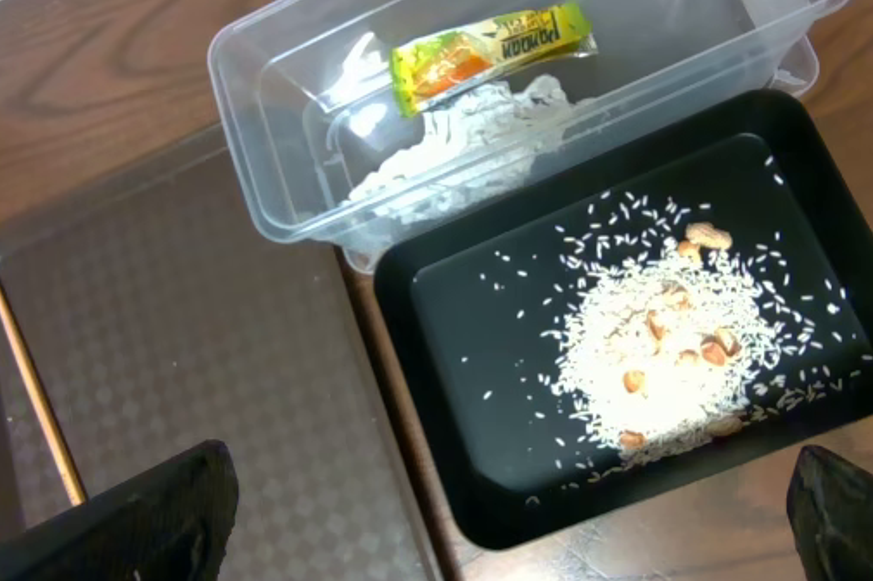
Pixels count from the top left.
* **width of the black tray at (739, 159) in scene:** 275 mm
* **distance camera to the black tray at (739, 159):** 354 mm
